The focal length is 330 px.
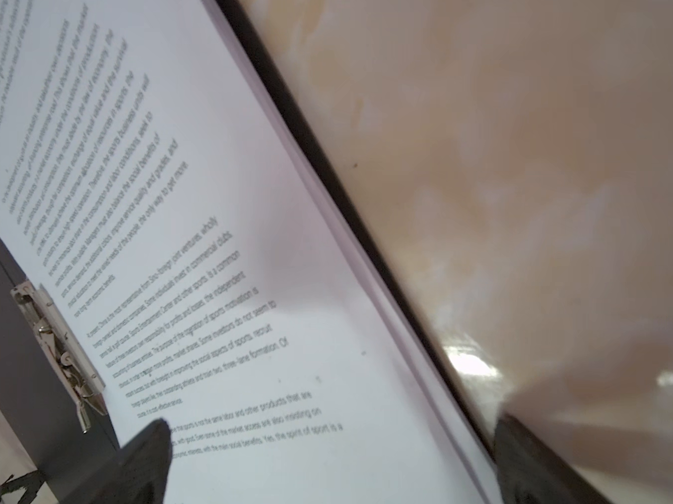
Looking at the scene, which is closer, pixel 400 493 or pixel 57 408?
pixel 400 493

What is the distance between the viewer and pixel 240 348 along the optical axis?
133 millimetres

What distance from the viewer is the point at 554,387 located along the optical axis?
0.283ft

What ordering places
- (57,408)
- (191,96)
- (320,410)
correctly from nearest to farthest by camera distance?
(191,96)
(320,410)
(57,408)

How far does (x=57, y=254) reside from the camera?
0.179 m

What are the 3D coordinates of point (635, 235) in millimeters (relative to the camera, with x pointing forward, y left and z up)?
(69, -61, 3)

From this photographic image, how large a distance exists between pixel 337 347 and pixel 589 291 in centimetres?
7.2

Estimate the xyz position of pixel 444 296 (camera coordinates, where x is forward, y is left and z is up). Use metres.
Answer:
(0.091, -0.029, -0.011)

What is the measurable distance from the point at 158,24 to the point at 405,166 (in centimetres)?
8.6

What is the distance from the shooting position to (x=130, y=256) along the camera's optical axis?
0.479ft

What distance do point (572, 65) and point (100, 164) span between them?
15.8cm

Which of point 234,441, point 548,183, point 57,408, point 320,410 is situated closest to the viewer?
point 548,183

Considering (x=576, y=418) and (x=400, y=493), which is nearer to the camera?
(x=576, y=418)

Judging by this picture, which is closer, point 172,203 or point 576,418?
point 576,418

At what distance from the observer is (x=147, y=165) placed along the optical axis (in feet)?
0.400

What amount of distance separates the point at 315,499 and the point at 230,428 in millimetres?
48

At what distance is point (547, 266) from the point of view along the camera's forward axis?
0.078m

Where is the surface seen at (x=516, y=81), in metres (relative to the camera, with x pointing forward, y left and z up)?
(0.069, -0.037, 0.033)

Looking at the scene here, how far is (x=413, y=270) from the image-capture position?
0.093m

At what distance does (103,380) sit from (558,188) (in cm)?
24.8

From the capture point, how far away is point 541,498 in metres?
0.075

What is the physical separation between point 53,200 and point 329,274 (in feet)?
0.496

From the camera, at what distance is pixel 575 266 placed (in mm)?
75
